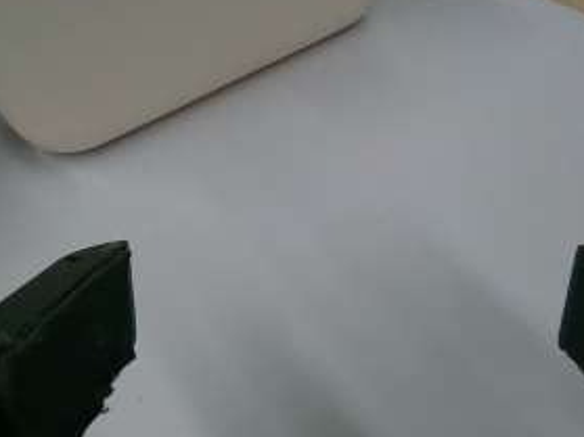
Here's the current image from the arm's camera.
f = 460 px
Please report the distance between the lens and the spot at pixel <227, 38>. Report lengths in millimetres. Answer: Around 249mm.
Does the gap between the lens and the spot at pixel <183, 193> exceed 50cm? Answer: No
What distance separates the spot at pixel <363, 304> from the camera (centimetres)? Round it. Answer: Approximately 19cm.
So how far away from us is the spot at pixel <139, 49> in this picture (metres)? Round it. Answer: Approximately 0.22m.
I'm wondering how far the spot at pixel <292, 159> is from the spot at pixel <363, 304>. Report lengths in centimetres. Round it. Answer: approx 9cm
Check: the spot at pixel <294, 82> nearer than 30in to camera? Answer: Yes
